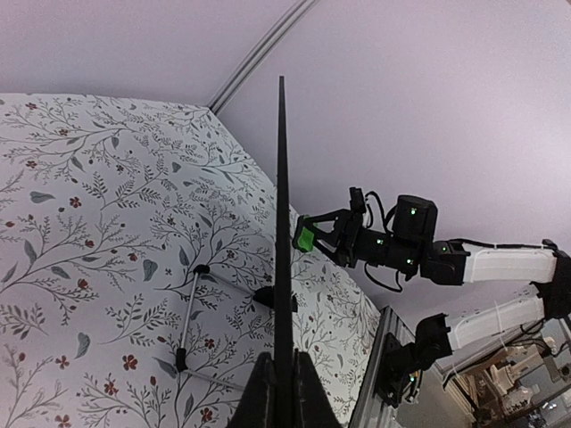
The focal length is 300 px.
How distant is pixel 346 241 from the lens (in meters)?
0.490

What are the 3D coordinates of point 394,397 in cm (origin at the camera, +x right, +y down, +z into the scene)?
(20.9, 35.0, 46.9)

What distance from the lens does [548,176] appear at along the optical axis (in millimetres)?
519

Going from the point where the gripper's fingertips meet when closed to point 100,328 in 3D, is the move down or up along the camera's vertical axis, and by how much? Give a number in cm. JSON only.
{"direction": "down", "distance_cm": 6.5}

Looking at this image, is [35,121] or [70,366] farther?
[35,121]

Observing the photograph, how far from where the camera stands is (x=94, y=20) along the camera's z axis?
349 mm

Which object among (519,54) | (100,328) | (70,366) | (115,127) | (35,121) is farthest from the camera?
(519,54)

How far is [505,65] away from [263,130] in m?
0.638

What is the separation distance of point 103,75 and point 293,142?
47.9 centimetres

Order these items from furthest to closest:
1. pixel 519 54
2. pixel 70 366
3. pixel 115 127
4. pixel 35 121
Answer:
pixel 519 54 → pixel 115 127 → pixel 35 121 → pixel 70 366

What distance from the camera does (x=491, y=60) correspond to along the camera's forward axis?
0.527 metres

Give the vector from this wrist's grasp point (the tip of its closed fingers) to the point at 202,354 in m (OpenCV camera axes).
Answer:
(-0.092, 0.112, 0.217)

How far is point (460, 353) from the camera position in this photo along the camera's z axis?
0.678 metres

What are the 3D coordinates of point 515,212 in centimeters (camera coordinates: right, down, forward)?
(54.4, 0.6, 57.0)

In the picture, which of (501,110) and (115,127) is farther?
(501,110)

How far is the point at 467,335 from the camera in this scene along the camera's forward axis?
450 mm

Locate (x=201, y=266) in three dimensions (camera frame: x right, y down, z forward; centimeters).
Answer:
(-11.0, 7.6, 39.5)

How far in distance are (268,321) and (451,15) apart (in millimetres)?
760

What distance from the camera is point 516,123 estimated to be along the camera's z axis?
534mm

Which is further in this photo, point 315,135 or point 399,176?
point 315,135

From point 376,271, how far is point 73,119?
724 millimetres

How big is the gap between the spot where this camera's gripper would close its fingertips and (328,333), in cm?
44.5

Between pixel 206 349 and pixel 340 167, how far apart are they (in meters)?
0.537

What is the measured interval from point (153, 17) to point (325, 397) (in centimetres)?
58.5

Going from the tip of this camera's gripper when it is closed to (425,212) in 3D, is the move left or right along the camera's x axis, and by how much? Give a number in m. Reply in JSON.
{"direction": "right", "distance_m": 0.223}

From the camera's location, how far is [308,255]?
24.89 inches

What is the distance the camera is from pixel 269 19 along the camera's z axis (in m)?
0.661
